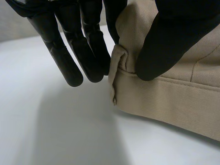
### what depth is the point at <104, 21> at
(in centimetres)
53.9 centimetres

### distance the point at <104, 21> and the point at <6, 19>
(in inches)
13.6 inches

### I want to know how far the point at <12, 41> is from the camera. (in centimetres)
46.3 centimetres

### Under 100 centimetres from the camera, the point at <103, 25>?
yes

